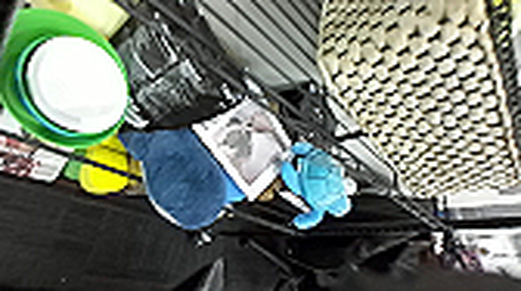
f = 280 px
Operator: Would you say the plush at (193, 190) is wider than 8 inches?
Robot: No.
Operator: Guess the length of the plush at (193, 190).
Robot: 9.3 inches.
